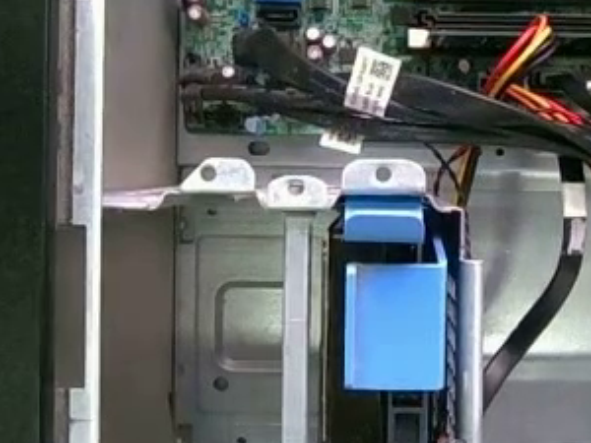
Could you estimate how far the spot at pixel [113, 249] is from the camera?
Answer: 242 mm.
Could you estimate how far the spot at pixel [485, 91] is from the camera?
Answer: 239 mm.
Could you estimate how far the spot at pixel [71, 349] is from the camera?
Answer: 158 mm.
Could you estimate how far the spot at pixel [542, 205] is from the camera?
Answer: 312 mm.
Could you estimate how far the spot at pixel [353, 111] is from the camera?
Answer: 237 mm.
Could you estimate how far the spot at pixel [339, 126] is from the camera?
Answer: 242 mm.
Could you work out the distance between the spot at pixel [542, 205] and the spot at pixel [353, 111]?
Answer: 115 mm.
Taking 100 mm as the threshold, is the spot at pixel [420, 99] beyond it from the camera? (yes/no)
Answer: Yes.
